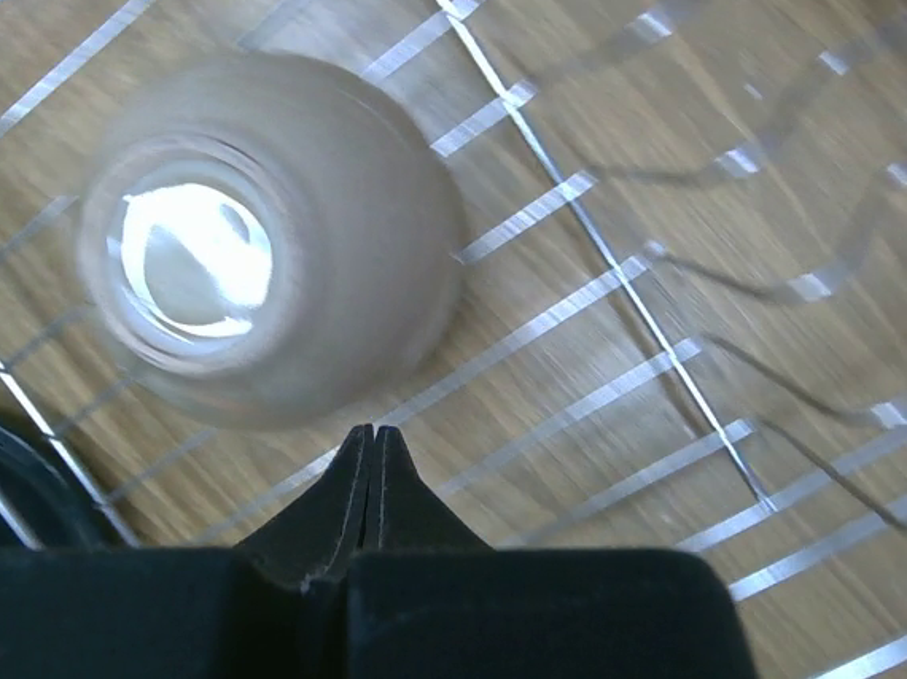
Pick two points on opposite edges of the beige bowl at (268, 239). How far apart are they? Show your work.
Actual size ≈ 9.0 cm
Opposite edges: (180, 74), (354, 398)
Size in the image = √((354 − 180)² + (398 − 74)²) = 368 px
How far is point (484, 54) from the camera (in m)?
0.21
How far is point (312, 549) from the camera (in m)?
0.08
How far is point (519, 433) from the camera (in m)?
0.23
